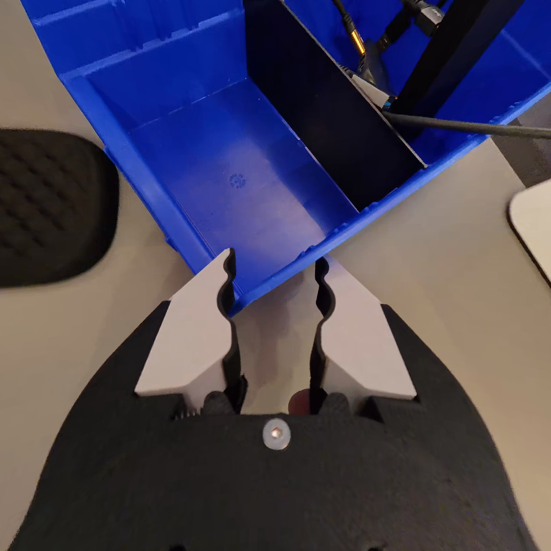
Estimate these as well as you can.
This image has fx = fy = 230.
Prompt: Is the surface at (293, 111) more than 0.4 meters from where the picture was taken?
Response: no

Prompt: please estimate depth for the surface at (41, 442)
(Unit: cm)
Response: 15.5 centimeters

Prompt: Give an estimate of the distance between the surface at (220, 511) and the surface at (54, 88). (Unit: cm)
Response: 33.6 centimeters

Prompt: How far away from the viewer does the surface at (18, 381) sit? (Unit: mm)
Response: 161 millimeters

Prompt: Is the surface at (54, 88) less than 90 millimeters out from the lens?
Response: no

